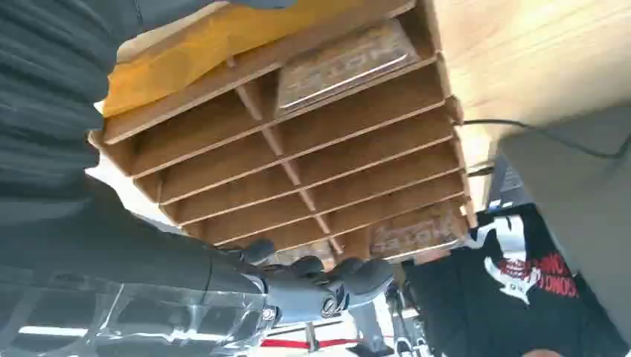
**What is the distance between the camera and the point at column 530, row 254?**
Roughly 106.6 cm from the viewpoint.

